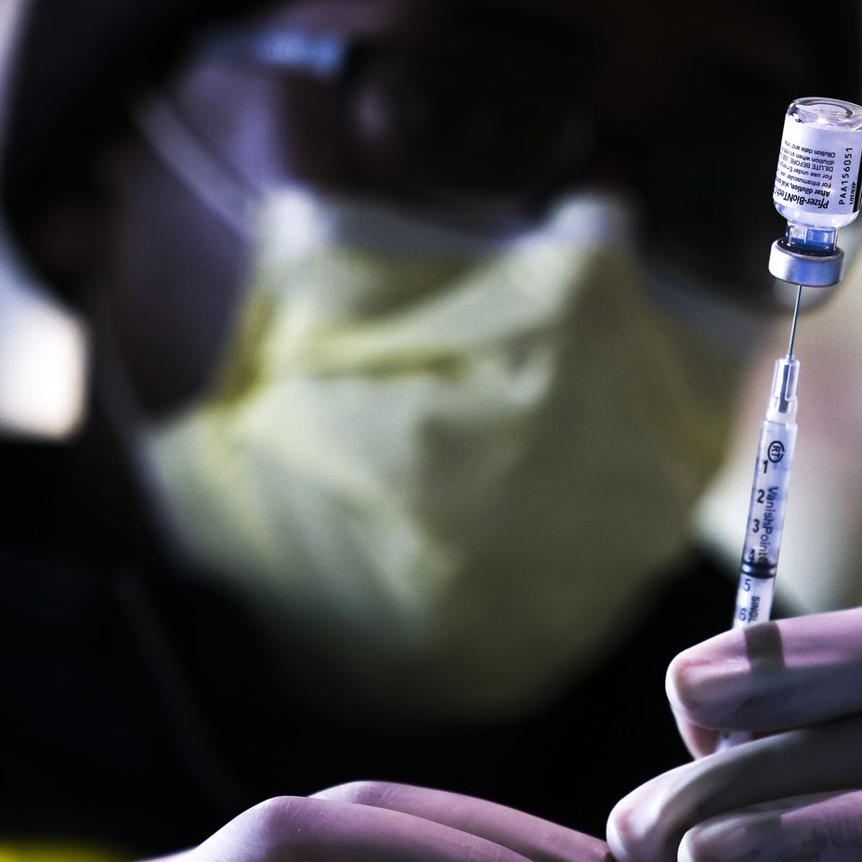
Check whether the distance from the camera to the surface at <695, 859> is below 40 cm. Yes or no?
yes
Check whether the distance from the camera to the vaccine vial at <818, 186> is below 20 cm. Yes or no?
no
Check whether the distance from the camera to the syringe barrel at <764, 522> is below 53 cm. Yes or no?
yes
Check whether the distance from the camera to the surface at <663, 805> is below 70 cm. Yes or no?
yes
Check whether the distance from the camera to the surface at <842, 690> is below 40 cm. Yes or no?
yes
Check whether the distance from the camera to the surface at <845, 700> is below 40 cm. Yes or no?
yes
